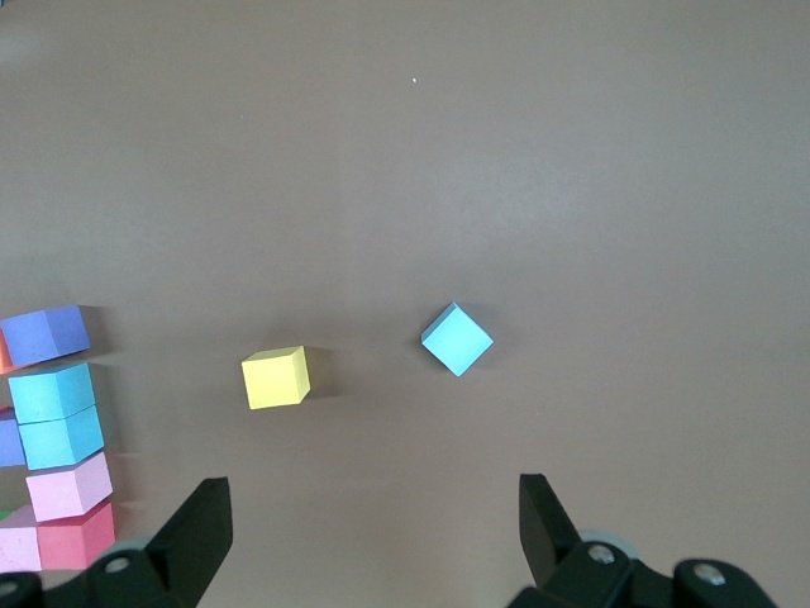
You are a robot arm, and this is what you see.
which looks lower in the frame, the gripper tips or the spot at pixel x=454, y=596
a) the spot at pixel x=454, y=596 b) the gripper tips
a) the spot at pixel x=454, y=596
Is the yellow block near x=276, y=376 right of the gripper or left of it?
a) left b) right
a) left
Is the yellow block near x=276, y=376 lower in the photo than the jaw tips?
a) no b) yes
a) no
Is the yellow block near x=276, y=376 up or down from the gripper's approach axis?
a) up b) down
b) down
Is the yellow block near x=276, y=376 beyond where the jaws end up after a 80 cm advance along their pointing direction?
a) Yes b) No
b) No
